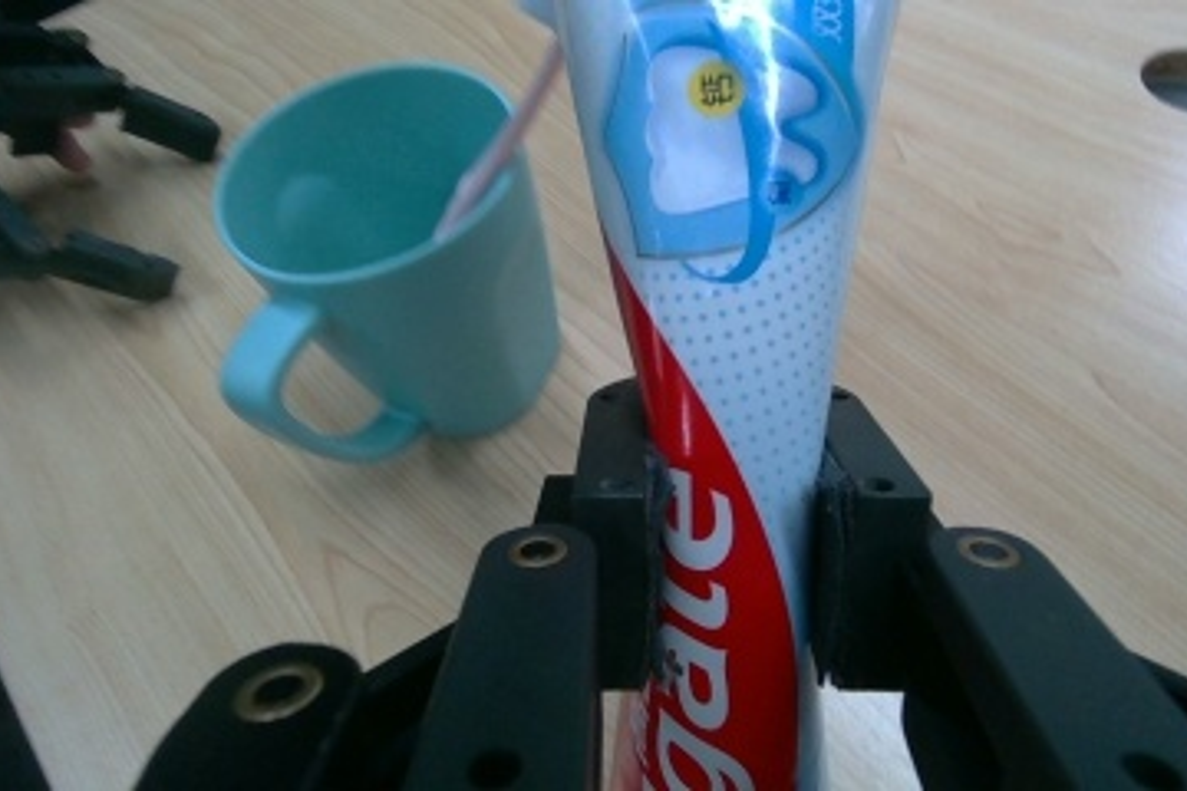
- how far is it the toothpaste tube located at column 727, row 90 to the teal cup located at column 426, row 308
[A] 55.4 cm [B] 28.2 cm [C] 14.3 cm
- C
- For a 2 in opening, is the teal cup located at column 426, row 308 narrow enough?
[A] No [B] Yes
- A
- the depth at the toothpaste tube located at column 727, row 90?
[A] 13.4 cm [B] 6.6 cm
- B
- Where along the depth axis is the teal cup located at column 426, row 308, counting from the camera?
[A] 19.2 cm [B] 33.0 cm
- A
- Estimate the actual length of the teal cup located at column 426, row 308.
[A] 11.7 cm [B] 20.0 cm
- A
